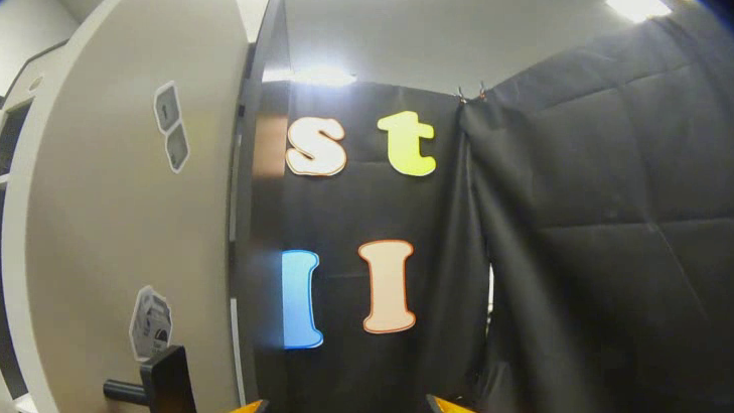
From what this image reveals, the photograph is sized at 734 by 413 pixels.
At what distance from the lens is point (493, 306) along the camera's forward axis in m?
0.92

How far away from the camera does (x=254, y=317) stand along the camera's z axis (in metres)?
0.29

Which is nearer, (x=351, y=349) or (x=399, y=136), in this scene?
(x=351, y=349)

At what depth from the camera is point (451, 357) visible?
88.8 cm

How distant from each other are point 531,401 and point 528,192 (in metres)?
0.65

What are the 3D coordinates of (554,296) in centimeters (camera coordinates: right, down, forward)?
(48.4, 23.2, 69.2)

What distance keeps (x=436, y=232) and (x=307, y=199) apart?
1.426 feet

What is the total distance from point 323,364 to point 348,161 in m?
0.68

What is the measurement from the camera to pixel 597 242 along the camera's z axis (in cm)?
57.9

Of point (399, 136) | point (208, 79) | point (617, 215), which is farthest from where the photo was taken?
point (399, 136)

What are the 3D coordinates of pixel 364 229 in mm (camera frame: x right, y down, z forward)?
(-5, 74, 932)

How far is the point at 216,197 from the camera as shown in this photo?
267 mm

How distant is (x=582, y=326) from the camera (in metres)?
0.58

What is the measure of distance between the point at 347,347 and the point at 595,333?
0.66 meters

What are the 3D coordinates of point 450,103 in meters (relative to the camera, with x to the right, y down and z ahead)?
(0.340, -0.492, 1.237)

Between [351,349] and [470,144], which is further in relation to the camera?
[470,144]

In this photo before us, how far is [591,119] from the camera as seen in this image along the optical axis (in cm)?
64.4

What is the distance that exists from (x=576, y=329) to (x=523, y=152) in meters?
0.57

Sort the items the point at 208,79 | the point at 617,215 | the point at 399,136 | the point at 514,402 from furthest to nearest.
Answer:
the point at 399,136
the point at 514,402
the point at 617,215
the point at 208,79

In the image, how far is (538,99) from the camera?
838 mm

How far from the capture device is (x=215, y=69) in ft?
0.82

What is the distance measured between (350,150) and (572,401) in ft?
3.28

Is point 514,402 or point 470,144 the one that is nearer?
point 514,402
